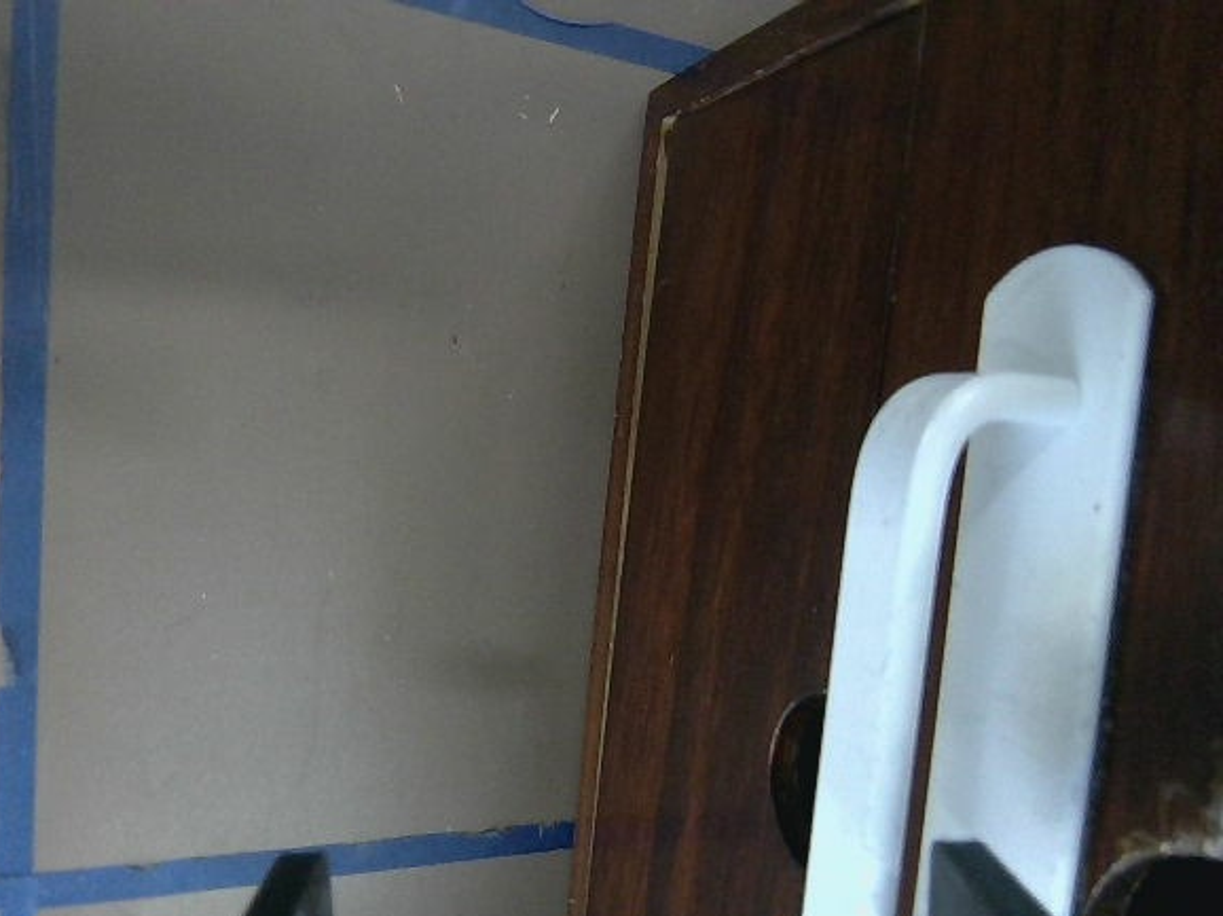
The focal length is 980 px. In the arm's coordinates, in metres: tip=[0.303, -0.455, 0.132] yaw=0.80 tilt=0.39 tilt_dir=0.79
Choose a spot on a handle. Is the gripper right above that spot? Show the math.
Handle: at (1046, 413)
Going straight down, the gripper lands at: (414, 668)
Error right in the image ≈ 0.057 m
Error up in the image ≈ 0.073 m
Image right, in the arm's axes = (cos(yaw), sin(yaw)) = (cos(0.80), sin(0.80)) = (0.697, 0.717)
Image up, in the arm's axes = (-sin(yaw), cos(yaw)) = (-0.717, 0.697)
Move = error right × image right + error up × image up = 0.057 × (0.697, 0.717) + 0.073 × (-0.717, 0.697) = (-0.013, 0.092) m
Goal = tip + move = (0.303, -0.455) + (-0.013, 0.092) = (0.290, -0.363) m
Length of the move = √((-0.013)² + 0.092²) = 0.093 m
Lined up (within 0.02 m)? 0.093 ≥ 0.02, so no
